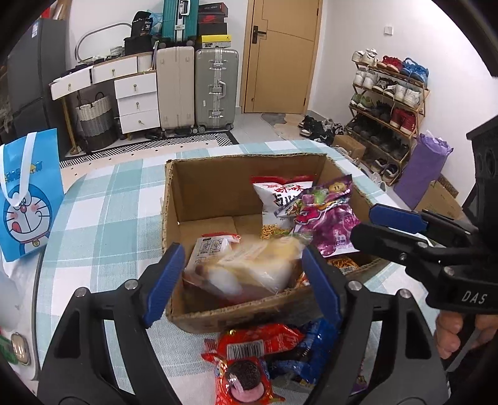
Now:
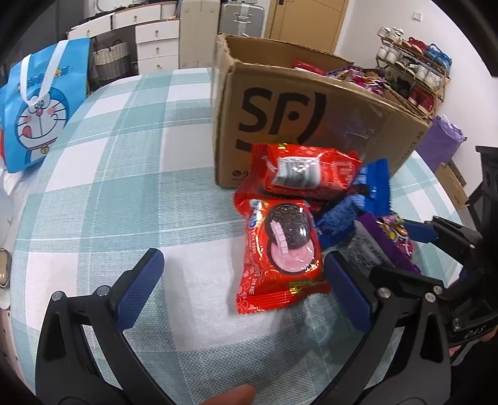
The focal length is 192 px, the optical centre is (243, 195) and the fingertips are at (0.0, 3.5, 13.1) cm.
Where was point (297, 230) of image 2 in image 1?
[250, 378]
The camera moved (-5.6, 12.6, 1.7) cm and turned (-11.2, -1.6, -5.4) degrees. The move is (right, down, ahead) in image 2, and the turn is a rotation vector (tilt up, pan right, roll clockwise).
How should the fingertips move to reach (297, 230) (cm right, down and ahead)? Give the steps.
Match in image 1: (250, 378)
Lens distortion: too large to triangulate
Estimated depth ≈ 11.4 cm
Right of the camera = (x - centre x) * depth / focal length = (297 - 243) * 11.4 / 192 = 3.2 cm
Down from the camera = (y - centre y) * depth / focal length = (230 - 195) * 11.4 / 192 = 2.1 cm
From the fingertips = (right, down, depth) - fingertips = (3.2, 2.1, 11.4) - (0.0, 3.5, 13.1) = (3.2, -1.4, -1.7) cm
Between the fingers? maybe
